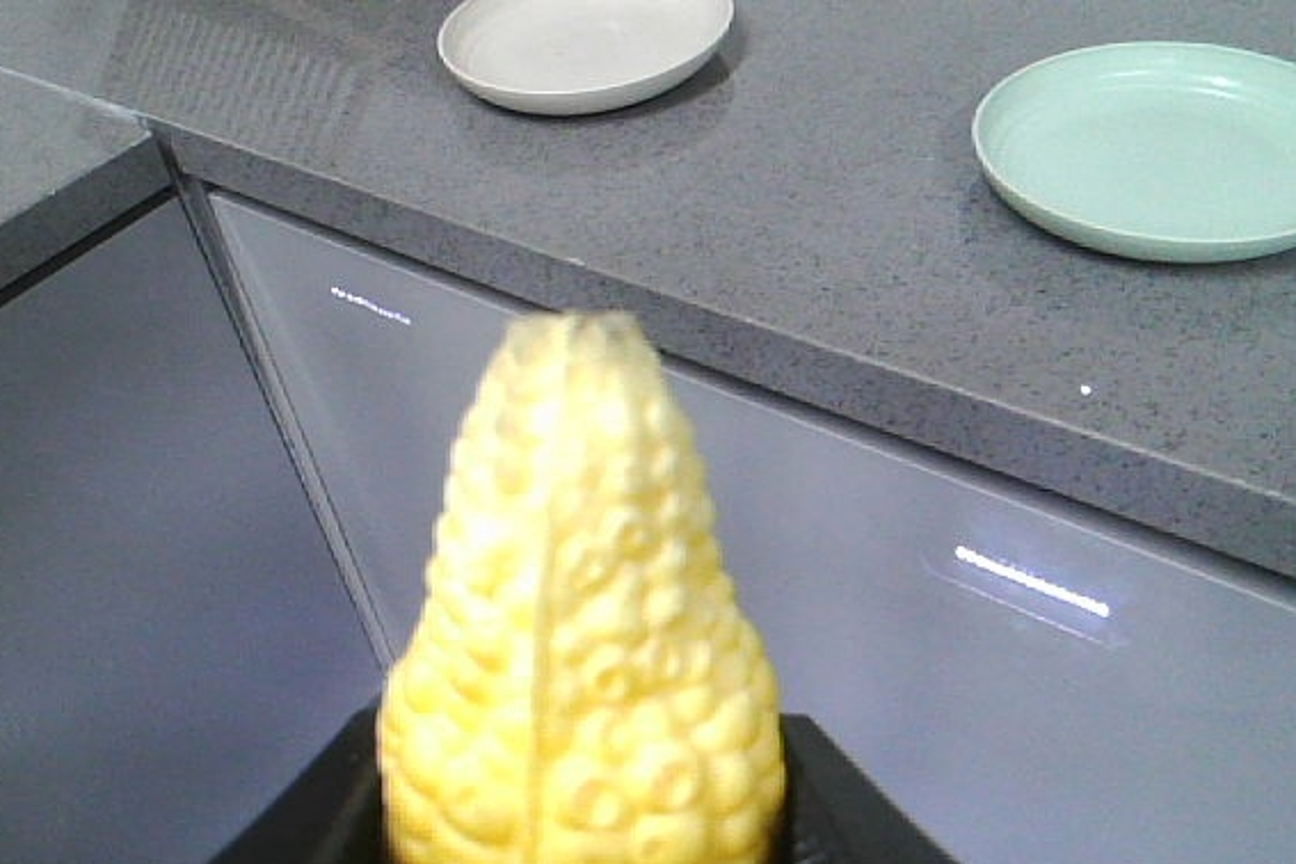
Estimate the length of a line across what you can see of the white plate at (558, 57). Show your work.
Real size ≈ 18.4 cm
Edge pixels: (442, 57), (709, 57)
Apparent size = 709 - 442 = 267 px
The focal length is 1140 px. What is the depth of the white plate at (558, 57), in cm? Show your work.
Distance = focal length * real size / apparent size = 1140 * 18.4 / 267 = 78.6 cm
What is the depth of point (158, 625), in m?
0.963
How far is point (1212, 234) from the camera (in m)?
0.570
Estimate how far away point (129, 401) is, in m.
0.856
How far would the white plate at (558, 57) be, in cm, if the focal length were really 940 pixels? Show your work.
Distance = focal length * real size / apparent size = 940 * 18.4 / 267 = 64.8 cm
